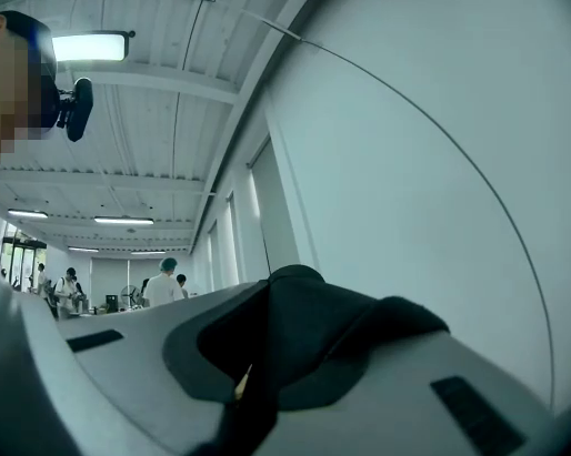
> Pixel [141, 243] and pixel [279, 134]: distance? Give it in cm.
~491.1 centimetres.
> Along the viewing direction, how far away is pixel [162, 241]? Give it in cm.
~400.8 centimetres.
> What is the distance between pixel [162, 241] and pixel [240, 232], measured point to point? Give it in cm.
~383.6 centimetres.
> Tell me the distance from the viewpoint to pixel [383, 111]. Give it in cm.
~48.9 centimetres.
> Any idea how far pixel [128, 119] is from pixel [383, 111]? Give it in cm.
~223.3 centimetres.
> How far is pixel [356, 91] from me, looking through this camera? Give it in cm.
~55.6 centimetres.
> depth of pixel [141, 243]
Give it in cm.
~372.8 centimetres.
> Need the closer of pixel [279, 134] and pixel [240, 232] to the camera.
Pixel [279, 134].
